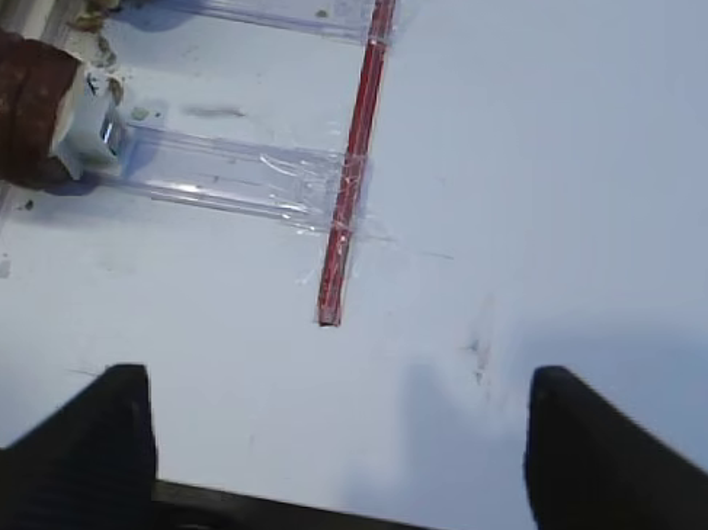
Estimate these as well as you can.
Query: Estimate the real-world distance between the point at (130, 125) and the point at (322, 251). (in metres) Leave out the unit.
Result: 0.116
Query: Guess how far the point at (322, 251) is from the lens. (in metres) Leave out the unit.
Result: 0.336
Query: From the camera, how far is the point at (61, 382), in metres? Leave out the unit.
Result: 0.311
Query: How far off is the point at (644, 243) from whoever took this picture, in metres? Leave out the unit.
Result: 0.345
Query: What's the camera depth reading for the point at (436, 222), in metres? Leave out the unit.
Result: 0.343
